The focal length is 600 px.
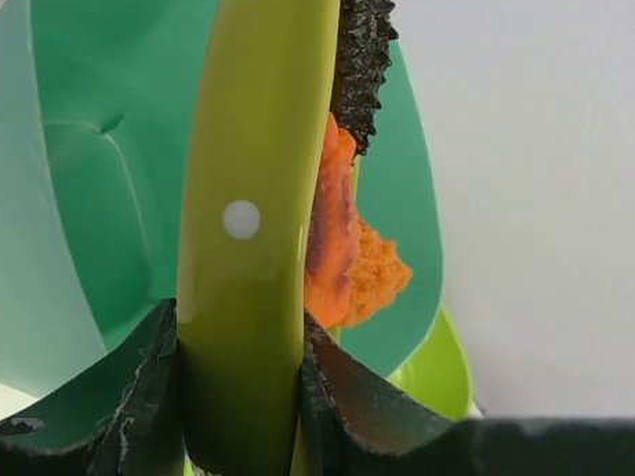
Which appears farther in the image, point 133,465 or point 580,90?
point 580,90

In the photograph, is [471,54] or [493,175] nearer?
[471,54]

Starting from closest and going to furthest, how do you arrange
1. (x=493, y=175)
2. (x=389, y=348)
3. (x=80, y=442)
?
(x=80, y=442)
(x=389, y=348)
(x=493, y=175)

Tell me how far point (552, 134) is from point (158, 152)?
0.351m

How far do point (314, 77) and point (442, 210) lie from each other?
588 millimetres

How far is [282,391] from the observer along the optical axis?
0.333ft

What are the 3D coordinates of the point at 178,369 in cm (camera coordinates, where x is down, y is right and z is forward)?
(2.3, -2.5, 10.4)

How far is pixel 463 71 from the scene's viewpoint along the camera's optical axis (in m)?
0.554

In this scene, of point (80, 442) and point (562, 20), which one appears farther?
point (562, 20)

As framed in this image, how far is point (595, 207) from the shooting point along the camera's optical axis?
0.595 meters

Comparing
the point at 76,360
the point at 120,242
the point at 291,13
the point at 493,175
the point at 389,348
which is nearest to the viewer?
the point at 291,13

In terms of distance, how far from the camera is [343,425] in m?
0.073

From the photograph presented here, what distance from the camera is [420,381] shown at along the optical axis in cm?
71.0

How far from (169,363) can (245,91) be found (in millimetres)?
47

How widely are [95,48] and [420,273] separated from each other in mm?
247

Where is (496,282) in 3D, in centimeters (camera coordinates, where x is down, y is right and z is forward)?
(5.0, 19.8, 70.5)

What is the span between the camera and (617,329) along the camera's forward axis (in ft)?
2.224

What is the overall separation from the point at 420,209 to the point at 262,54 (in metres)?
0.224

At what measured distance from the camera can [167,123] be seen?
42.6 cm

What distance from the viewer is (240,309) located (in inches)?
3.96

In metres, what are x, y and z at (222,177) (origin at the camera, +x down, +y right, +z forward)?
(-0.010, -0.016, 0.100)

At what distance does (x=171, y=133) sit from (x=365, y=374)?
1.198ft

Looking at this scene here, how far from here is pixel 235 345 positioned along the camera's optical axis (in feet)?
0.333
